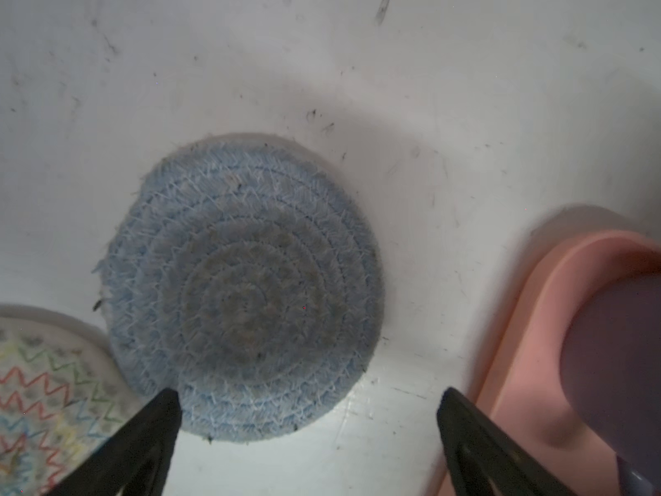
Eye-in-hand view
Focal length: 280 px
Taking depth into account, what's the distance between the spot at pixel (256,274) and the spot at pixel (526,284)?
Options: 4.5in | 2.4in | 1.3in | 0.7in
4.5in
Tell me how far into the scene the spot at pixel (326,226) sits, measured from the camera.
Options: 10.8in | 4.1in | 6.6in
4.1in
camera to the spot at pixel (368,146) distance pls
Options: 4.2in | 8.6in
4.2in
the depth at the spot at pixel (49,199)?
Options: 3.4in | 7.0in | 1.6in | 14.5in
3.4in
Would the spot at pixel (526,284) be more than 10in from the camera in this shot?
Options: Yes | No
No
what depth is the spot at pixel (560,73) at
Options: 7.1in | 10.6in | 4.7in
4.7in
